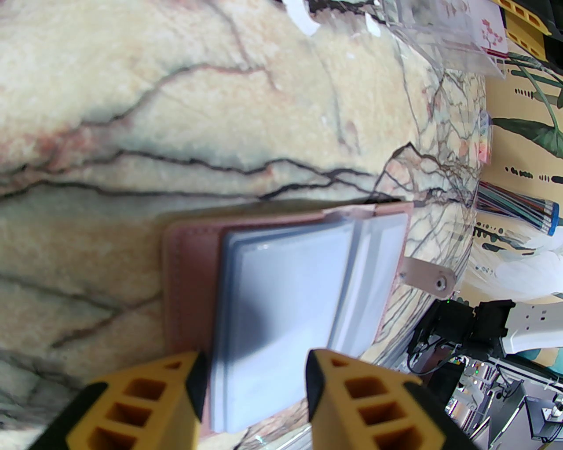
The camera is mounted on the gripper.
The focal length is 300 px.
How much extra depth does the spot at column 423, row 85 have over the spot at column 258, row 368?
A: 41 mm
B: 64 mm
B: 64 mm
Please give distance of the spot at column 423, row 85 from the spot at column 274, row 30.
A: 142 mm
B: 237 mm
A: 142 mm
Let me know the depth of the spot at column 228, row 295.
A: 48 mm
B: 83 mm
B: 83 mm
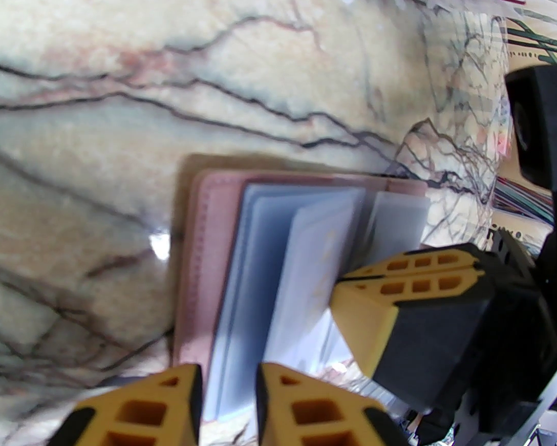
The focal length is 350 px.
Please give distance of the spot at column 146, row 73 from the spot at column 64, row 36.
22 mm
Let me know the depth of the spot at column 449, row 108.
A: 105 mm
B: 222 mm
B: 222 mm
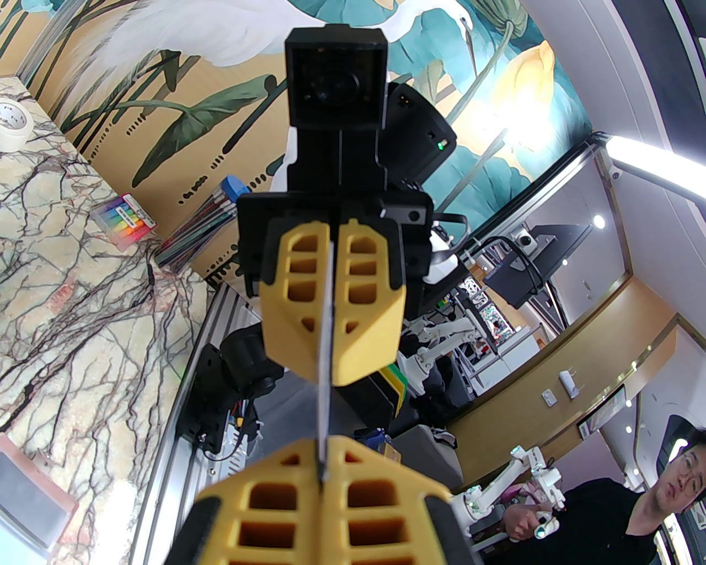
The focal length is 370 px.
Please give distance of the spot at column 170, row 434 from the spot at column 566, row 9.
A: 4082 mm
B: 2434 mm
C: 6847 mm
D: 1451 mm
B: 2434 mm
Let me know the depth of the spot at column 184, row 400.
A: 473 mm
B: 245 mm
A: 473 mm
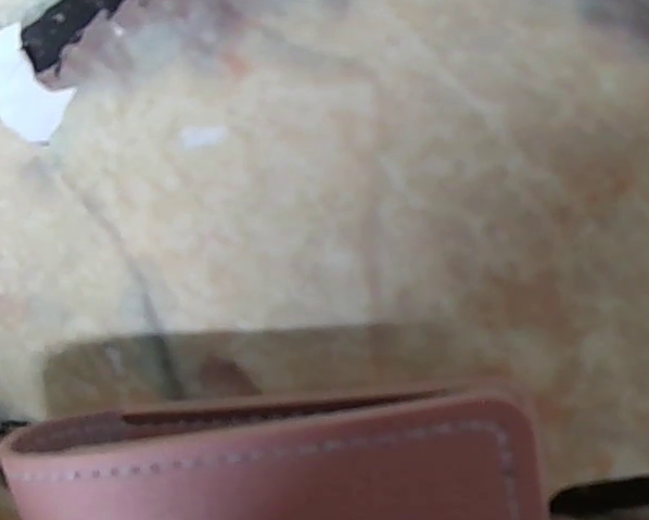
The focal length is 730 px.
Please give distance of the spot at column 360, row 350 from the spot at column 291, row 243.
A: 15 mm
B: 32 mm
A: 15 mm
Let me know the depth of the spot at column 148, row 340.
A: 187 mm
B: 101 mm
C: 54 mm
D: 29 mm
B: 101 mm
